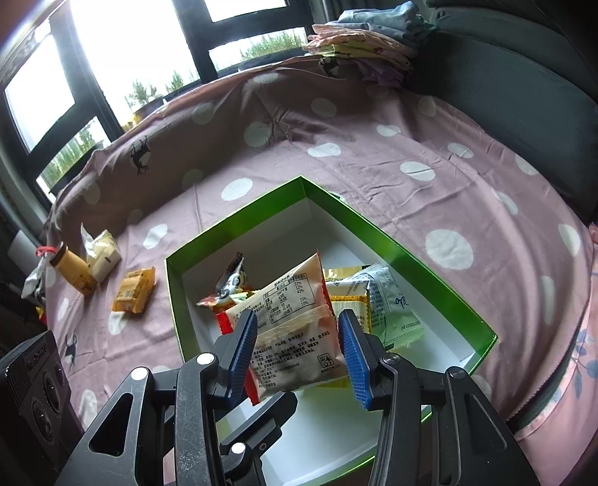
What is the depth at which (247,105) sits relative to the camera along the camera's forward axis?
0.493m

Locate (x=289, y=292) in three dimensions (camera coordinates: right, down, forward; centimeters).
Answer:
(-0.4, 2.0, 12.4)

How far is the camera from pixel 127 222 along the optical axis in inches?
20.07

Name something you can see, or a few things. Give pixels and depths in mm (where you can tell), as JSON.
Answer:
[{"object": "yellow bottle", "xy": [72, 271]}, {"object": "tissue pack", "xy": [102, 257], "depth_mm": 372}, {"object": "yellow snack packet", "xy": [134, 289], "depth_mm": 297}]

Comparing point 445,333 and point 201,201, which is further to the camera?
point 201,201

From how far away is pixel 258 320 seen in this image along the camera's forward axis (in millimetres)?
130

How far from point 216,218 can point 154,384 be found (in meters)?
0.361

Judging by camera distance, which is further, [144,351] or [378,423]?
[144,351]

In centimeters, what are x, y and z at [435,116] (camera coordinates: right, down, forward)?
(36.7, -36.9, 44.8)

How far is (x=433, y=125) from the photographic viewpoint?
1.487 ft

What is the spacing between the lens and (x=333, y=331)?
0.111 metres

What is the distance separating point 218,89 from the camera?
485mm

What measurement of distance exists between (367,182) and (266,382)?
0.330m

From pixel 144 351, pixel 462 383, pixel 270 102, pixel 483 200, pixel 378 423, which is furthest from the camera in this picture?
pixel 270 102

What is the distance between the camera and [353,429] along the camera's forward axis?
0.500 feet

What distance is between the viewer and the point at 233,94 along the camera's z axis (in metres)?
0.488

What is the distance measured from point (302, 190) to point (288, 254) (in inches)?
3.34

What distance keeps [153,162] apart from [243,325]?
0.592 m
